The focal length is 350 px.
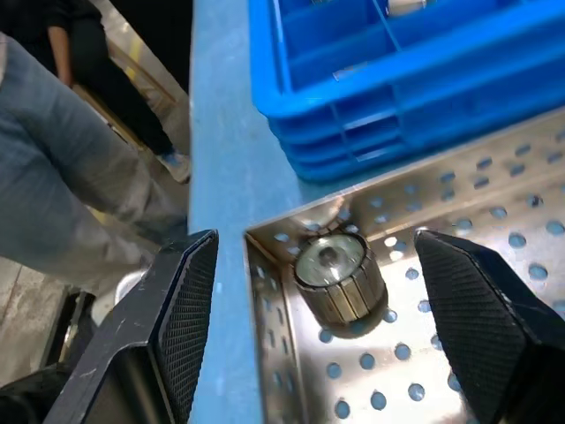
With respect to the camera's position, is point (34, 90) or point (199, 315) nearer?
point (199, 315)

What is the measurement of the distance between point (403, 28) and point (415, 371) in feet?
0.58

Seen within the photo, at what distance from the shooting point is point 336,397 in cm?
14.3

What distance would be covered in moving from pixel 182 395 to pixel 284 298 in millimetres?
104

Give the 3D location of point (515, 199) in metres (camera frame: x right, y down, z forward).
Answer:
(0.104, -0.006, 0.153)

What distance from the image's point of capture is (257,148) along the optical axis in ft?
0.76

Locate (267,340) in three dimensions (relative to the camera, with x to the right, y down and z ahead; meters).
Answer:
(-0.005, 0.051, 0.138)

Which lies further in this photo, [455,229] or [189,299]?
[455,229]

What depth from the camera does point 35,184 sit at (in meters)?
0.65

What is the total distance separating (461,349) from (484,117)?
0.403 ft

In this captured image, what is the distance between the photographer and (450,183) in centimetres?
15.1

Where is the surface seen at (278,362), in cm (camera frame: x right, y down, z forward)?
(-0.1, 6.1, 14.1)

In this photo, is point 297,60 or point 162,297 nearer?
point 162,297

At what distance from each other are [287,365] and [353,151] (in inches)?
4.07

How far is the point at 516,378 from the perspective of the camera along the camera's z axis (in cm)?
6.0

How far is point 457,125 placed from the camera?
0.16 m

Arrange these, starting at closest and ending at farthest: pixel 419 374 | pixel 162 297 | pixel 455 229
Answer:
pixel 162 297, pixel 419 374, pixel 455 229

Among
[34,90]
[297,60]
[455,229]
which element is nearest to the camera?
[455,229]

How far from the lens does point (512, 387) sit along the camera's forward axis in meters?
0.06

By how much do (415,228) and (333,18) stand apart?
150mm

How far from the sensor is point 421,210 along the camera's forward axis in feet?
0.53

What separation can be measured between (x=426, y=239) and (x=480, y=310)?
29 millimetres

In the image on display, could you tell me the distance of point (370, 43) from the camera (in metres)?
0.21
